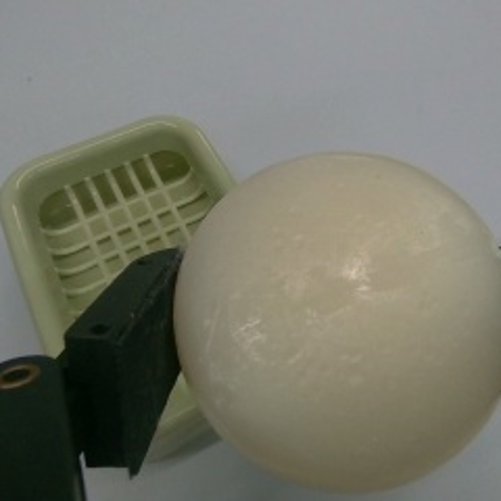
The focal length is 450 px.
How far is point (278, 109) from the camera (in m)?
0.24
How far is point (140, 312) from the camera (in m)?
0.07
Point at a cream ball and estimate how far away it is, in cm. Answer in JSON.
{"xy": [347, 316], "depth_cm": 7.1}
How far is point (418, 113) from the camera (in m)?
0.25
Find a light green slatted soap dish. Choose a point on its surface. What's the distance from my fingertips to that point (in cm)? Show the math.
Where the fingertips would meet: pixel (326, 280), depth ≈ 11.4 cm
Light green slatted soap dish: pixel (107, 201), depth ≈ 20.0 cm
Forward = object depth - fingertip depth = 20.0 - 11.4 = 8.6 cm
Right of the fingertips ≈ -8.9 cm
Down from the fingertips ≈ -2.9 cm
Distance = √(forward² + right² + down²) = √(8.6² + (-8.9)² + (-2.9)²) = 12.7 cm
